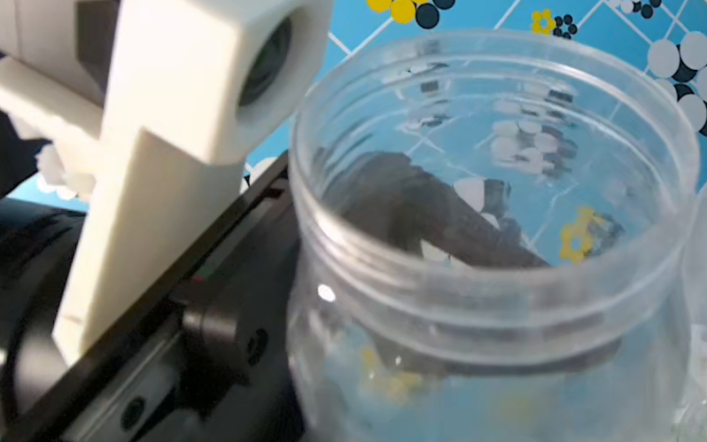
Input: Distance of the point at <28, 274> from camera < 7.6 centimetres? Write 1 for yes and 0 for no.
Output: 0
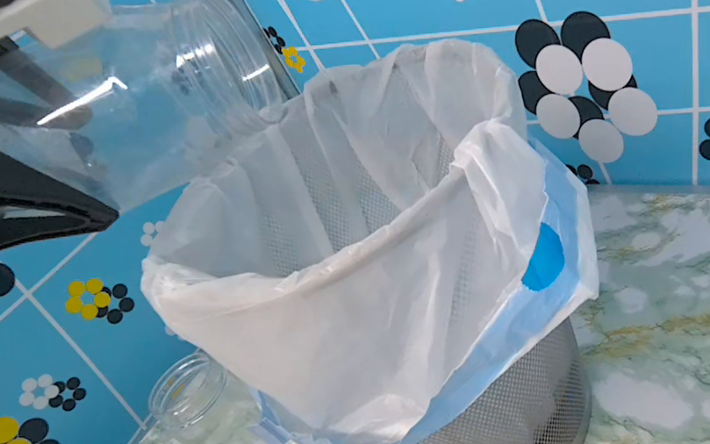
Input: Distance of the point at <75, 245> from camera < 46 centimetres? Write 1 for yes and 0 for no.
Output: 0
